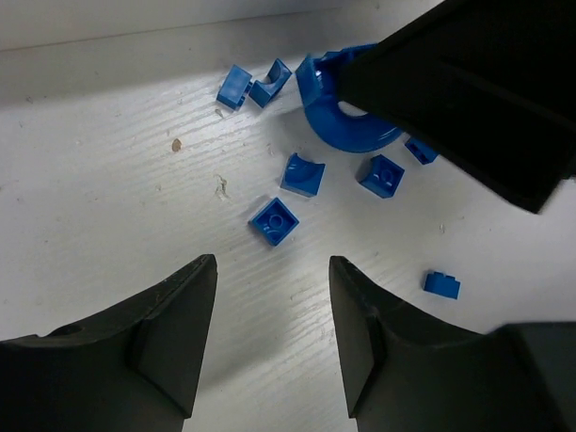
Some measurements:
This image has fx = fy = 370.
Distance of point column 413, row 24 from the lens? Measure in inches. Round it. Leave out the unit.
4
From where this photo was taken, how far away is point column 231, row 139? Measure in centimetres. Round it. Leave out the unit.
17
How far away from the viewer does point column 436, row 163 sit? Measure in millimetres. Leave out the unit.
201
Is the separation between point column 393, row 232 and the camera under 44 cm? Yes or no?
Yes
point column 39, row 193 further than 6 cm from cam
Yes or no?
Yes
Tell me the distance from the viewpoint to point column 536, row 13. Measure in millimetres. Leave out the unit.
88
